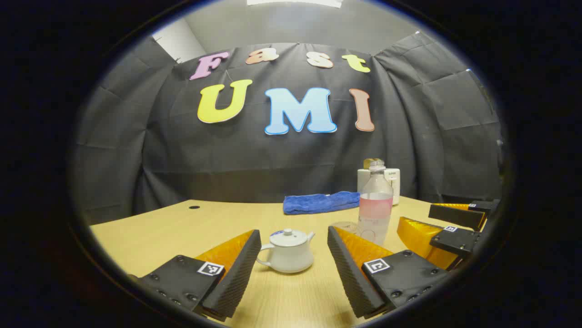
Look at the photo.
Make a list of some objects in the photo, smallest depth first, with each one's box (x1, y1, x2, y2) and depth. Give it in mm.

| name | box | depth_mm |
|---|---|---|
| white teapot | [256, 229, 315, 273] | 190 |
| clear plastic bottle | [358, 160, 393, 246] | 206 |
| white box | [357, 169, 400, 205] | 476 |
| blue towel | [283, 191, 360, 215] | 593 |
| yellow letter U | [198, 79, 252, 123] | 729 |
| blue letter M | [265, 87, 337, 135] | 767 |
| brown letter I | [349, 88, 375, 132] | 777 |

